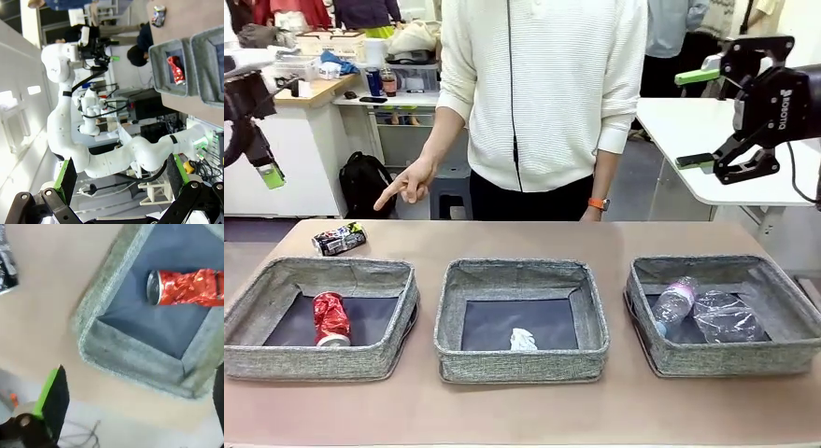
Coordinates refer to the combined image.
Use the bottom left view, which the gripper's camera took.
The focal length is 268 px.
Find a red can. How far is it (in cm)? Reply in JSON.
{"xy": [191, 287], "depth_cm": 36.6}
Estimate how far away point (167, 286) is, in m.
0.351
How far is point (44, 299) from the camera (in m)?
0.370
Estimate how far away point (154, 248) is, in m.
0.382
